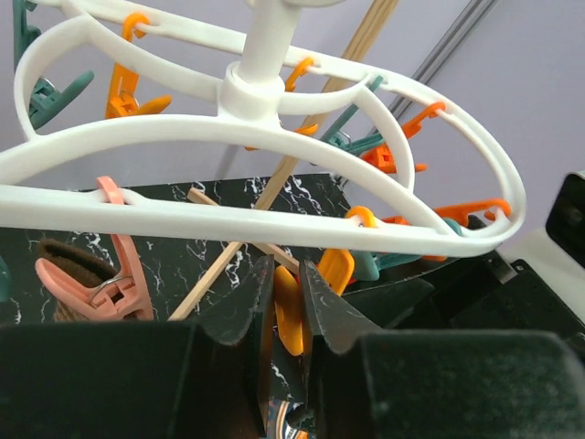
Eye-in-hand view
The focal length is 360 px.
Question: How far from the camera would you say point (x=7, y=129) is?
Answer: 0.467 meters

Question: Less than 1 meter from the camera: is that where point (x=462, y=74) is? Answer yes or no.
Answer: Yes

